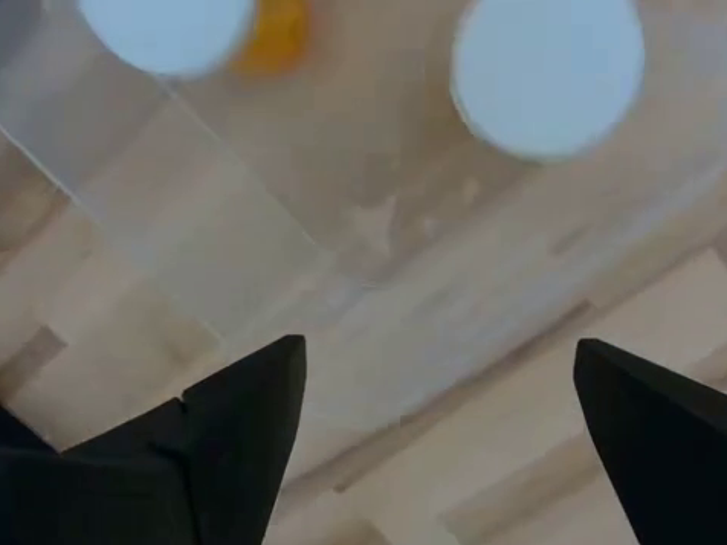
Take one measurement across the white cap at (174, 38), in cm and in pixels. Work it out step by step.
Real span ~ 3.5 cm
Edges: (100, 38), (245, 38)
Span in pixels = 245 - 100 = 145 px
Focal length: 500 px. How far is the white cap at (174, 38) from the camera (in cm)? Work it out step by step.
Depth = focal length * real span / span in pixels = 500 * 3.5 / 145 = 12.1 cm
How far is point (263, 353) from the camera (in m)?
0.093
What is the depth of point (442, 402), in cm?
21.0
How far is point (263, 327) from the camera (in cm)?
22.1
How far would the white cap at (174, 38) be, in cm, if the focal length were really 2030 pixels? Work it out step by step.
Depth = focal length * real span / span in pixels = 2030 * 3.5 / 145 = 49.0 cm
